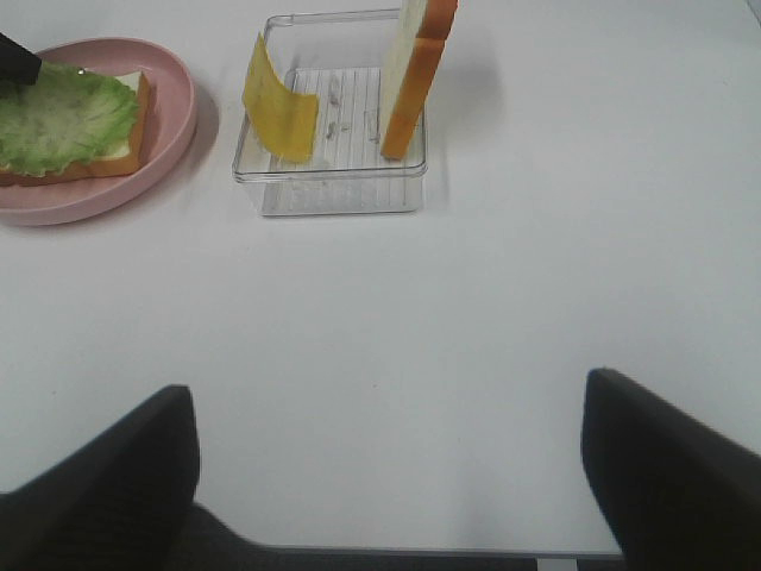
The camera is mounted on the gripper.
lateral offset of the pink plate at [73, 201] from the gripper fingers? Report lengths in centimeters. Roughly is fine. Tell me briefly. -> 21 cm left or so.
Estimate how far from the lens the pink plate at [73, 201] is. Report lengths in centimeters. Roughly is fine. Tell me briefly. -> Somewhere near 43 cm.
